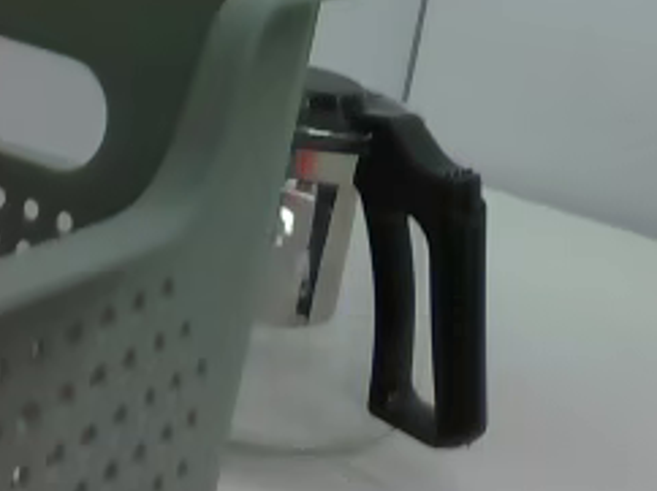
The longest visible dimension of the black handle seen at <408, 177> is 106 millimeters.
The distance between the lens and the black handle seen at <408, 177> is 532 millimeters.
